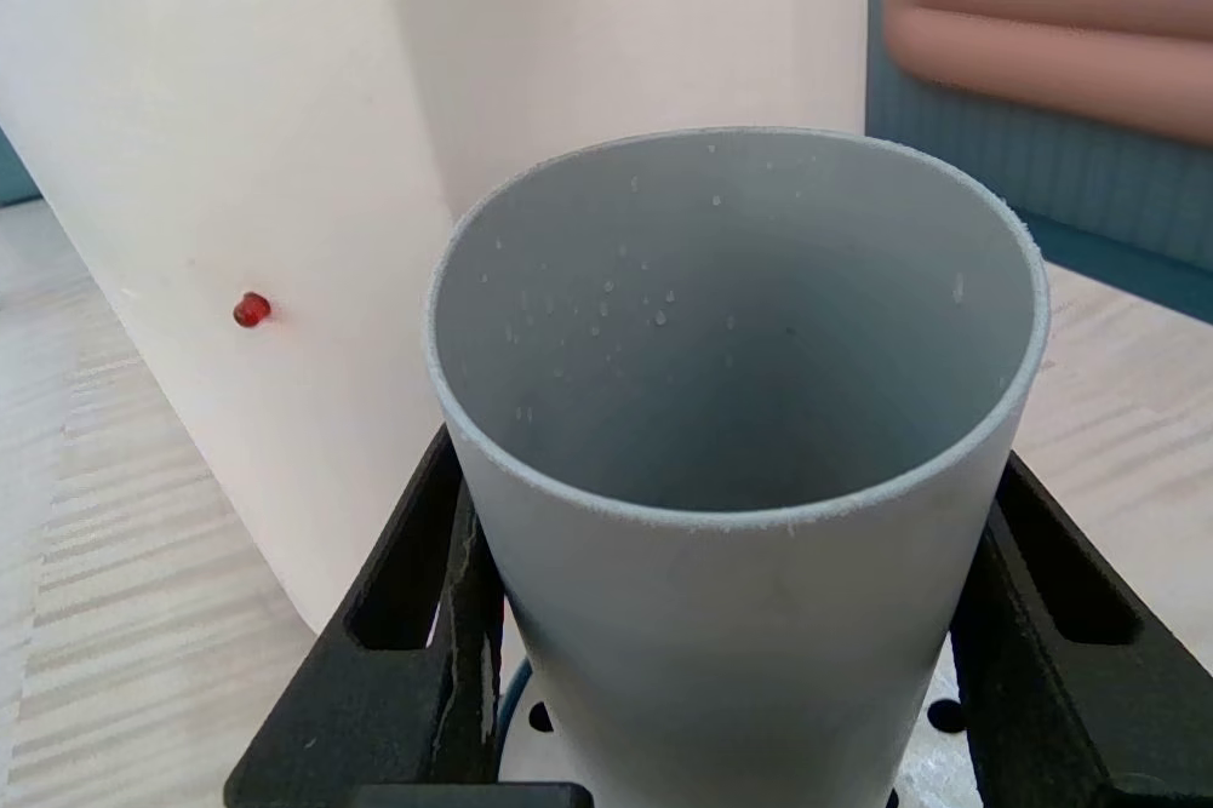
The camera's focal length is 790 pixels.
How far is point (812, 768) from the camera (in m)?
0.096
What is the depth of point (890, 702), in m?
0.093
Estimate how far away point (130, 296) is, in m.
0.172
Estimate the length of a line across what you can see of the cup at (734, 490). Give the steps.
Real size ≈ 5.1 cm
Edge pixels: (470, 490), (993, 490)
Size in pixels = 993 − 470 = 523 px
